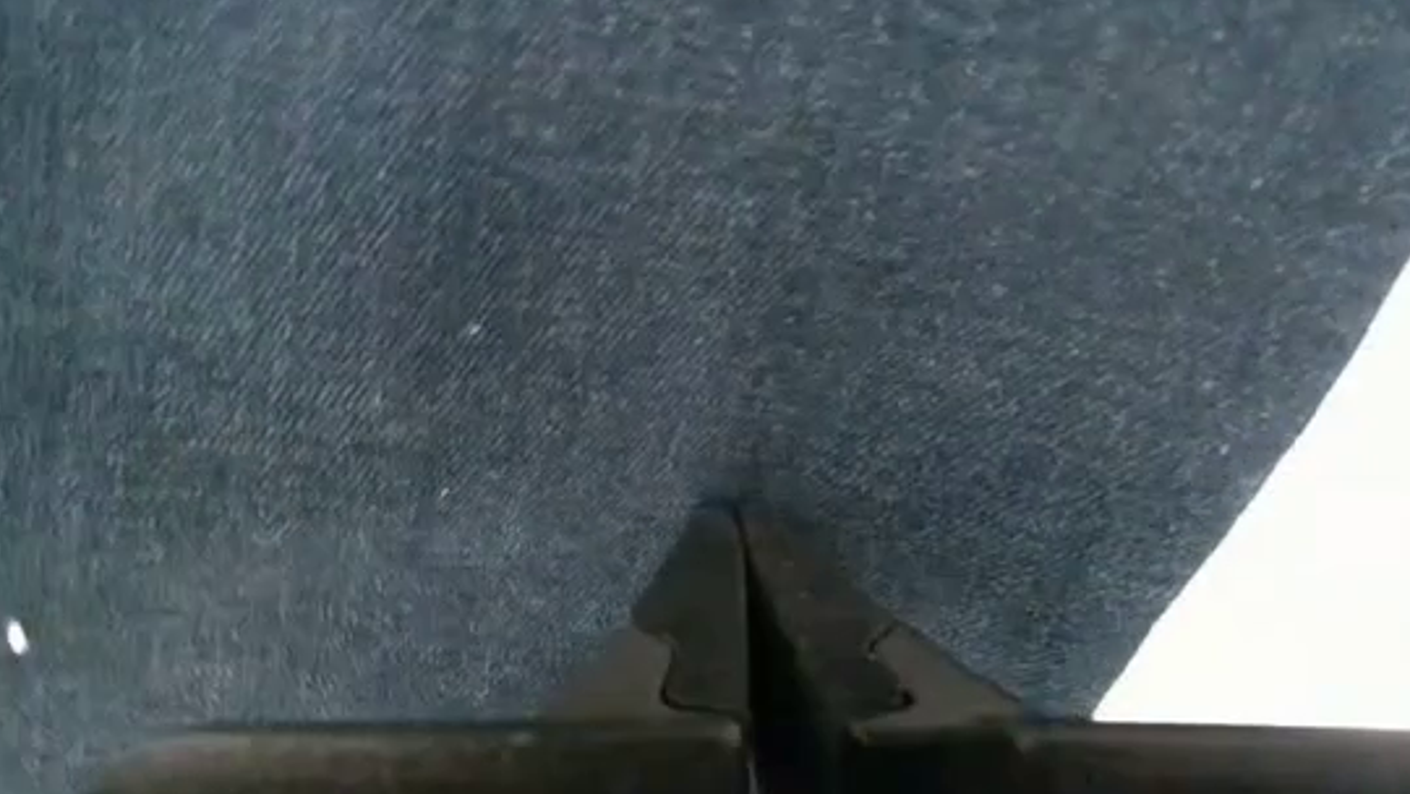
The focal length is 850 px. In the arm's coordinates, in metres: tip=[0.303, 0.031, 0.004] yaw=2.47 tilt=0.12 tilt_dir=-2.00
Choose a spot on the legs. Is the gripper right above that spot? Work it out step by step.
Legs: pixel (724, 455)
Going straight down, the gripper lands at: (730, 545)
Offset right in the picture: about -0.002 m
Offset up in the picture: about 0.012 m
Picture right, in the arm's axes = (cos(yaw), sin(yaw)) = (cos(2.47), sin(2.47)) = (-0.783, 0.622)
Picture up, in the arm's axes = (-sin(yaw), cos(yaw)) = (-0.622, -0.783)
Move = offset right * picture right + offset up * picture up = -0.002 * (-0.783, 0.622) + 0.012 * (-0.622, -0.783) = (-0.006, -0.011) m
Target = tip + move = (0.303, 0.031) + (-0.006, -0.011) = (0.297, 0.020) m
Distance to move = sqrt((-0.006)^2 + (-0.011)^2) = 0.013 m
Lined up (within 0.02 m)? 0.013 < 0.02, so yes
